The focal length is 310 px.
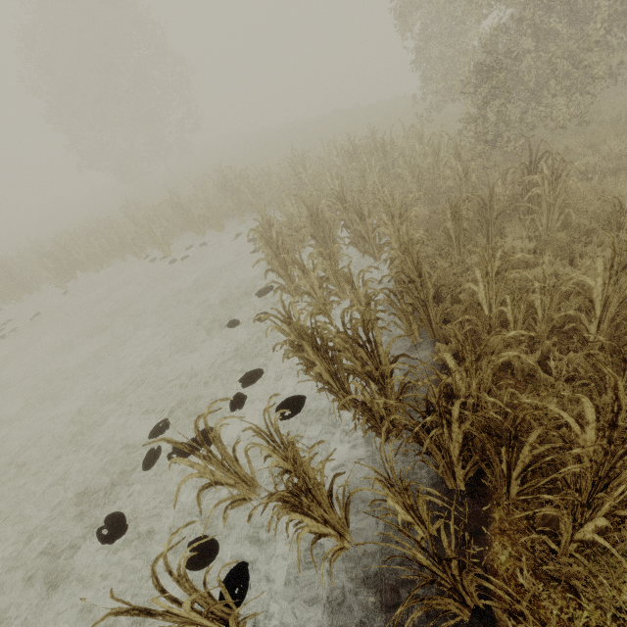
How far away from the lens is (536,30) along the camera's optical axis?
753 cm

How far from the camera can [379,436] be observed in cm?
392

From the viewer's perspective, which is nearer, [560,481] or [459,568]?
[459,568]

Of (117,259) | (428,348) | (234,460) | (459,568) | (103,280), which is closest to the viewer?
(459,568)

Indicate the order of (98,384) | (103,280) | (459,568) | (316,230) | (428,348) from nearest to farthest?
(459,568)
(428,348)
(316,230)
(98,384)
(103,280)

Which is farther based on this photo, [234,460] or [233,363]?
[233,363]

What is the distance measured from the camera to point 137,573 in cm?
432

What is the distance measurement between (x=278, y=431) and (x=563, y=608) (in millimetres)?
2937

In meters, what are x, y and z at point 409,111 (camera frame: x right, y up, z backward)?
(5.17, 10.94, -16.95)

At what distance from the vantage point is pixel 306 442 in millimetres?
4812

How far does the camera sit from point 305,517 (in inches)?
111

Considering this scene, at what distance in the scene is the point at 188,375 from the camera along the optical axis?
7164mm

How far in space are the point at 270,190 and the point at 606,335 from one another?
12.9 meters

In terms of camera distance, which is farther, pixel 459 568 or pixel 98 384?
pixel 98 384

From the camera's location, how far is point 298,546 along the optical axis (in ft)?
8.60

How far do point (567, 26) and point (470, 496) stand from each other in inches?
407

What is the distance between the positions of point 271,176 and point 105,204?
26475mm

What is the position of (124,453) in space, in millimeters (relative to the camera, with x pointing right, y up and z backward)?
(-3656, -2707, -6078)

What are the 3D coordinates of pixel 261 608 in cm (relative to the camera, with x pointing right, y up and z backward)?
(-58, -328, -348)

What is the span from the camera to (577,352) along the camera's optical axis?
4211 mm

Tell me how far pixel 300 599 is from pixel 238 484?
1377 mm
